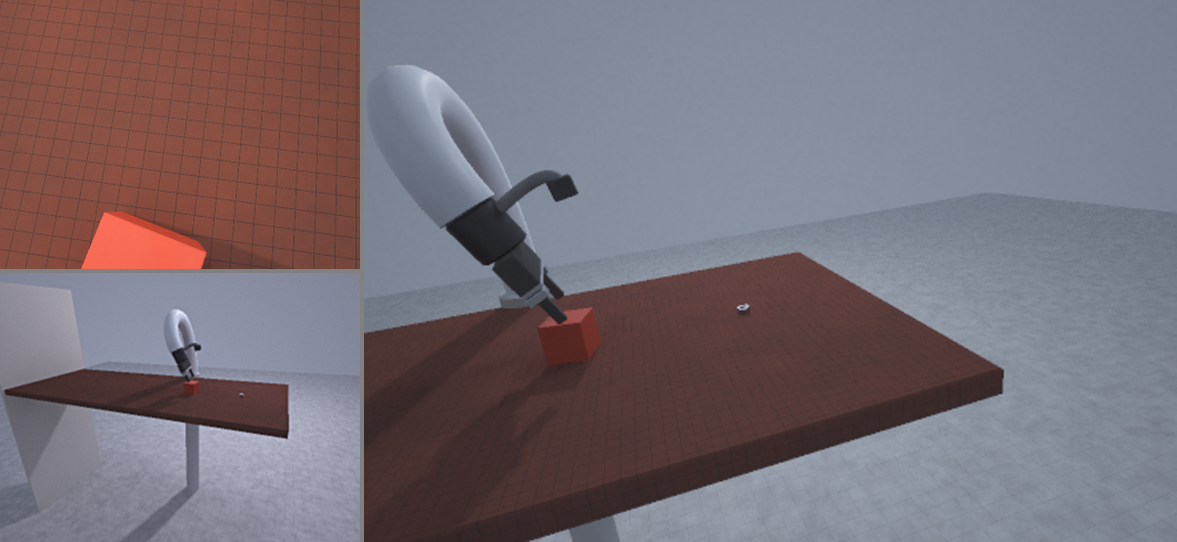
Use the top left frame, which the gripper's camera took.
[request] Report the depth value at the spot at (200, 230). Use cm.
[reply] ~18.5 centimetres
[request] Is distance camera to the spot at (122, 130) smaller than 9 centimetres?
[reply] no
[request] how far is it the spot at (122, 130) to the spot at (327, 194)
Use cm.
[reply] ~13.7 centimetres
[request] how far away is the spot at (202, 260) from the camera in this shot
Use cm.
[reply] ~13.3 centimetres
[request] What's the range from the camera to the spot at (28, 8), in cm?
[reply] ~22.0 centimetres
